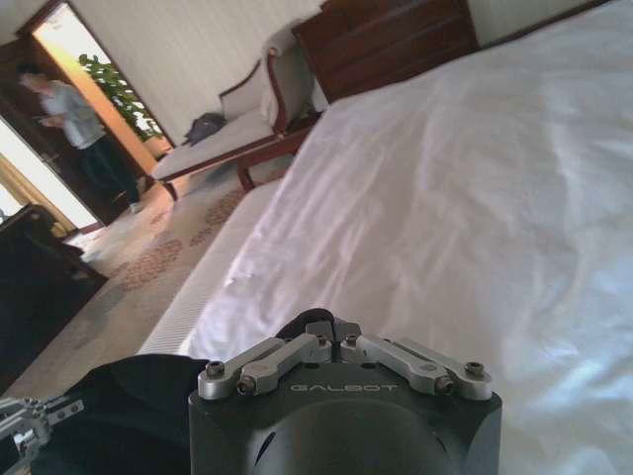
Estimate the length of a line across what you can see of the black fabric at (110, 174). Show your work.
Actual size ≈ 40.3 cm
Edges: (96, 185), (125, 165)
Apparent size = √((125 - 96)² + (185 - 165)²) = 35 px
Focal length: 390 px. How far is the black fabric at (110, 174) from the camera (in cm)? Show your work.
Distance = focal length × actual size / apparent size = 390 × 40.3 / 35 = 449.1 cm
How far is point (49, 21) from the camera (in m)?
3.91
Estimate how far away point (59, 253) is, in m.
3.16
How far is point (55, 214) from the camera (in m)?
4.49
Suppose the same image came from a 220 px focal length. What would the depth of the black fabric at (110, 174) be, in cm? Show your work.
Distance = focal length × actual size / apparent size = 220 × 40.3 / 35 = 253.3 cm
